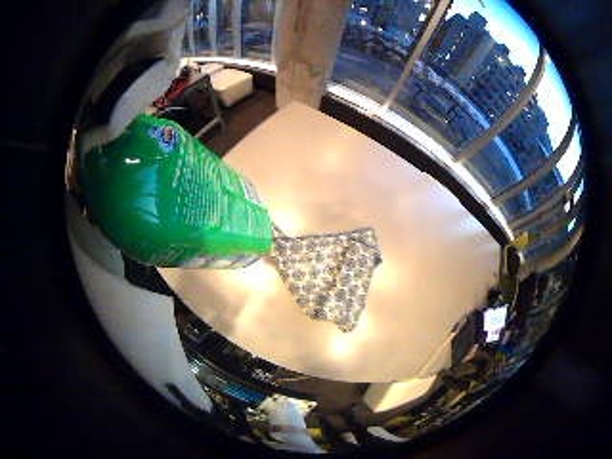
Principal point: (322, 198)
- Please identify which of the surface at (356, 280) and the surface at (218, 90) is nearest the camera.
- The surface at (356, 280), I think.
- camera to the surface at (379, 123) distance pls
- 137.2 cm, roughly.
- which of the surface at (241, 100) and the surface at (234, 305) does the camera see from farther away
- It's the surface at (241, 100).
